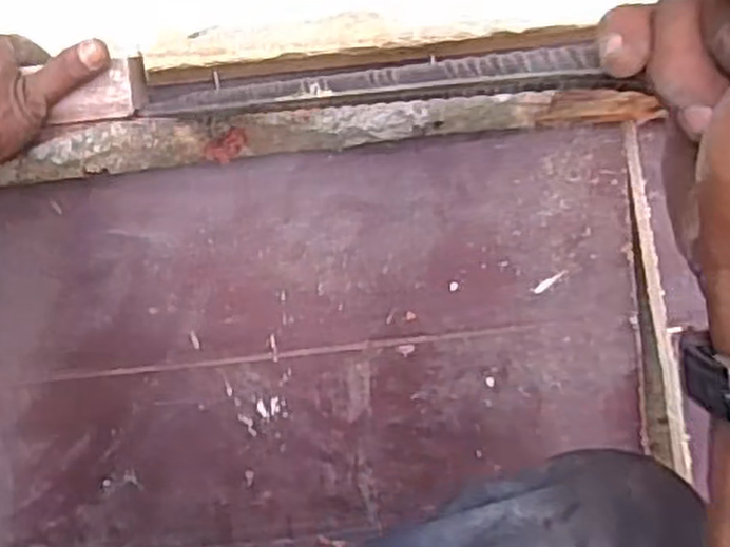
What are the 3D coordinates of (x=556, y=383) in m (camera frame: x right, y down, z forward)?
(0.128, 0.072, 0.623)

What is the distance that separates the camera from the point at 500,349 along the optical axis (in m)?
0.609

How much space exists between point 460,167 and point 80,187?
0.259m

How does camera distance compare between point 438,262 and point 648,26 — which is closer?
point 648,26

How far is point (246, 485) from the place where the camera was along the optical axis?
2.011ft

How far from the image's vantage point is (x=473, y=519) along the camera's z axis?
0.439 metres

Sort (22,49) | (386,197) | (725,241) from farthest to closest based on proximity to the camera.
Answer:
(386,197), (22,49), (725,241)

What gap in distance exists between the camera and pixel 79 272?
1.857 feet

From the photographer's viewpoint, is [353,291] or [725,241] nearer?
[725,241]

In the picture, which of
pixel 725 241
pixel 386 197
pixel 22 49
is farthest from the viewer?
pixel 386 197

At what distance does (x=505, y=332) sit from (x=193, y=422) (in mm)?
230

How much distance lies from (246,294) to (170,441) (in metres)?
0.125

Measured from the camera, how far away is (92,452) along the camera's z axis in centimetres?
60.3

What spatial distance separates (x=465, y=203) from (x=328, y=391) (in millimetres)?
164

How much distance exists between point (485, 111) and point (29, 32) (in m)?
0.372

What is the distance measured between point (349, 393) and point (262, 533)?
125 millimetres

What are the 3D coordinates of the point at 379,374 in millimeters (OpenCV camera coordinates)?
(6, 69, 605)

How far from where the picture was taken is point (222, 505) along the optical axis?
2.023ft

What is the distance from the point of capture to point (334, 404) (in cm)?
60.6

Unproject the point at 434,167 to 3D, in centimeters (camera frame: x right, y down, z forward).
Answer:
(4.4, -7.4, 56.4)

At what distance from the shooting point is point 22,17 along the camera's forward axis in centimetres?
61.3

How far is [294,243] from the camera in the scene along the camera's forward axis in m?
0.570
